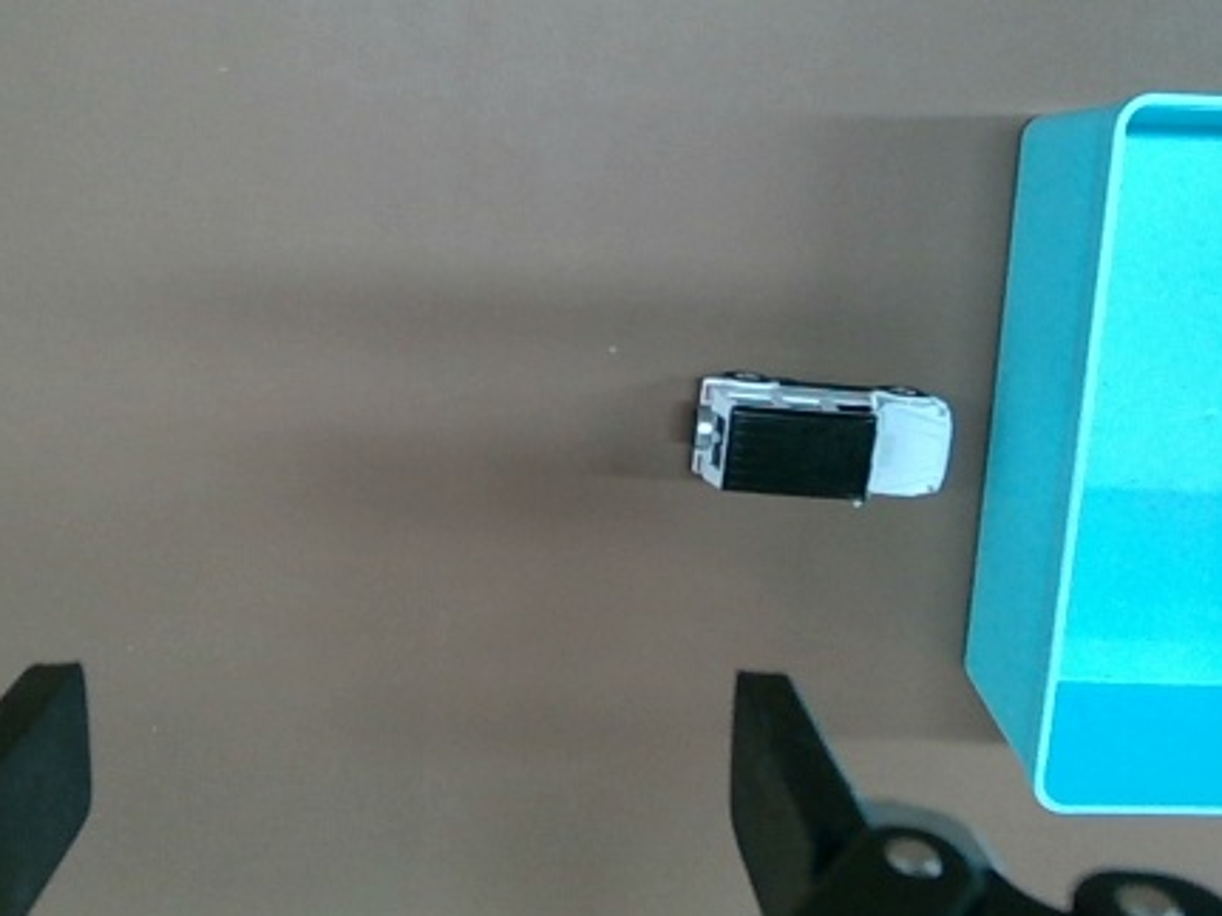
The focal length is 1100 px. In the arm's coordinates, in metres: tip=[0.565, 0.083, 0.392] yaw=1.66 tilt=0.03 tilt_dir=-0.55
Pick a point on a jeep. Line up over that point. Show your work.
Jeep: at (817, 440)
Going straight down, the gripper lands at: (478, 310)
Gap right in the picture ≈ 0.161 m
Gap up in the picture ≈ -0.058 m
Picture right, in the arm's axes = (cos(yaw), sin(yaw)) = (cos(1.66), sin(1.66)) = (-0.089, 0.996)
Picture up, in the arm's axes = (-sin(yaw), cos(yaw)) = (-0.996, -0.089)
Move = gap right × picture right + gap up × picture up = 0.161 × (-0.089, 0.996) + (-0.058) × (-0.996, -0.089) = (0.043, 0.166) m
Goal = tip + move = (0.565, 0.083) + (0.043, 0.166) = (0.608, 0.249) m
Length of the move = √(0.043² + 0.166²) = 0.171 m
Lined up to begin with (within 0.02 m)? 0.171 ≥ 0.02, so no
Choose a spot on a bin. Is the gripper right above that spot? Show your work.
Bin: at (1039, 466)
Going straight down, the gripper lands at: (478, 310)
Gap right in the picture ≈ 0.259 m
Gap up in the picture ≈ -0.066 m
Picture right, in the arm's axes = (cos(yaw), sin(yaw)) = (cos(1.66), sin(1.66)) = (-0.089, 0.996)
Picture up, in the arm's axes = (-sin(yaw), cos(yaw)) = (-0.996, -0.089)
Move = gap right × picture right + gap up × picture up = 0.259 × (-0.089, 0.996) + (-0.066) × (-0.996, -0.089) = (0.043, 0.264) m
Goal = tip + move = (0.565, 0.083) + (0.043, 0.264) = (0.608, 0.347) m
Length of the move = √(0.043² + 0.264²) = 0.267 m
Lined up (within 0.02 m)? 0.267 ≥ 0.02, so no
